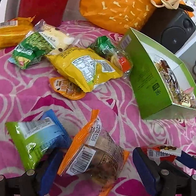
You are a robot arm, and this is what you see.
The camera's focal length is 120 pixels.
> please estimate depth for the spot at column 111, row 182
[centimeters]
9 cm
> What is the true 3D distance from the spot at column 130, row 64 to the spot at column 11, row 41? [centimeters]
22 cm
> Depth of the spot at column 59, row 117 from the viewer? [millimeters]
131 mm
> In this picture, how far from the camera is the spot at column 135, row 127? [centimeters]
17 cm
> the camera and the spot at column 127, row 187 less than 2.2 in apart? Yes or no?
no
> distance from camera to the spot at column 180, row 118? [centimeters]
25 cm
